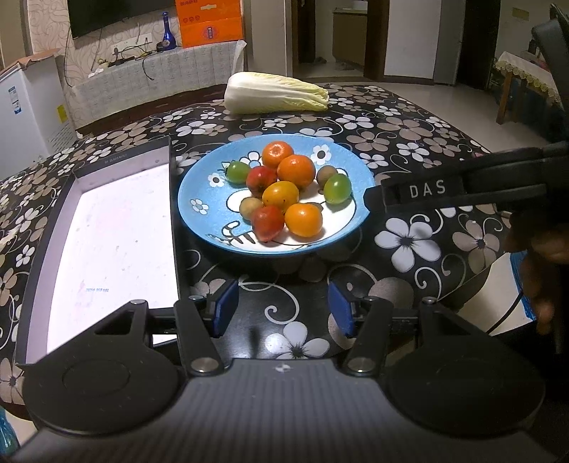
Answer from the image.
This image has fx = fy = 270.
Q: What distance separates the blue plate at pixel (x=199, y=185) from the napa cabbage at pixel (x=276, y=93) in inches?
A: approximately 10.7 inches
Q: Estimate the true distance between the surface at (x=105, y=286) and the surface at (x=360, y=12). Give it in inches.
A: approximately 132.0 inches
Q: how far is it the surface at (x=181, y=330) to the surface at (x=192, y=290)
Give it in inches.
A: approximately 5.9 inches
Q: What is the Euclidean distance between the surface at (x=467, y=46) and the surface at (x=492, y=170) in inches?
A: approximately 166.8 inches
